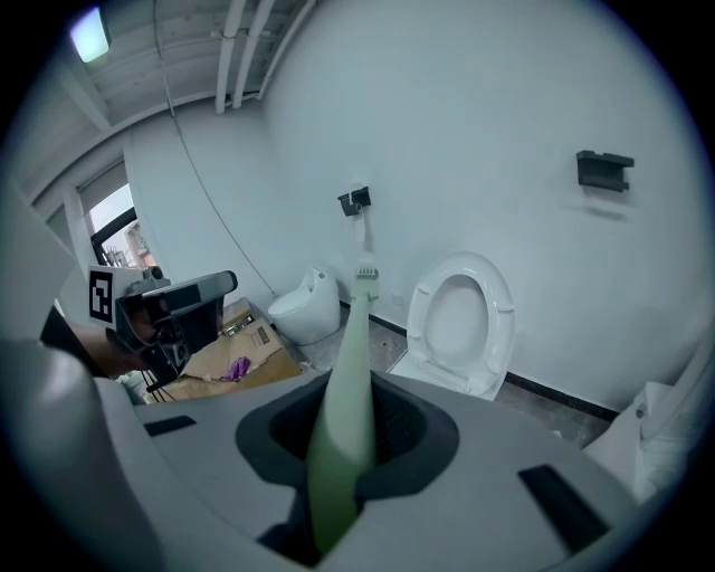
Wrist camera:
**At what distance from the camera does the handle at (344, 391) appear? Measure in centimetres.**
7.8 cm

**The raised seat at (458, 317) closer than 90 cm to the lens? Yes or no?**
Yes

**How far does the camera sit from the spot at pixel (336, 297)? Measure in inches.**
58.9 in

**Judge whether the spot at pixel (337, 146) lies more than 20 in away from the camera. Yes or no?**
Yes

